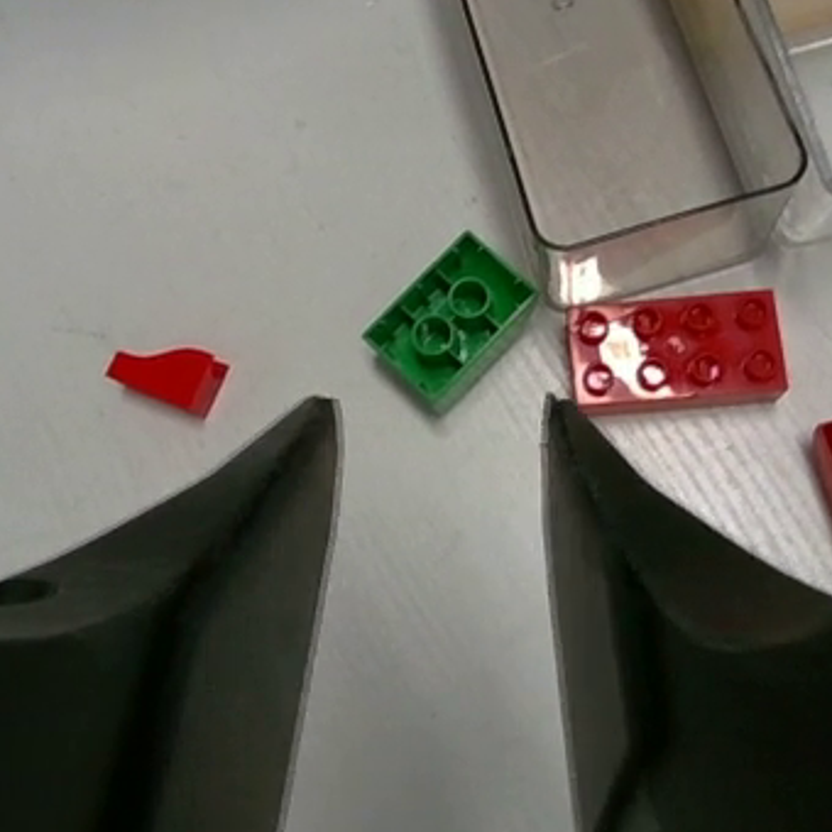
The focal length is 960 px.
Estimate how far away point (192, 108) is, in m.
0.35
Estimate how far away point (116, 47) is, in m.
0.36
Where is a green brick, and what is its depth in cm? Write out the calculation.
Pixel: (456, 319)
Edge pixels: (397, 379), (510, 266)
Apparent size = sqrt((510 - 397)**2 + (379 - 266)**2) = 160 px
Actual size ~ 5.0 cm
Distance = focal length * actual size / apparent size = 960 * 5.0 / 160 = 30.0 cm
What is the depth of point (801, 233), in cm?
30.1
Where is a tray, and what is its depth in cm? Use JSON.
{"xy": [752, 155], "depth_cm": 30.4}
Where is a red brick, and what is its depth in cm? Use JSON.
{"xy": [674, 351], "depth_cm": 29.0}
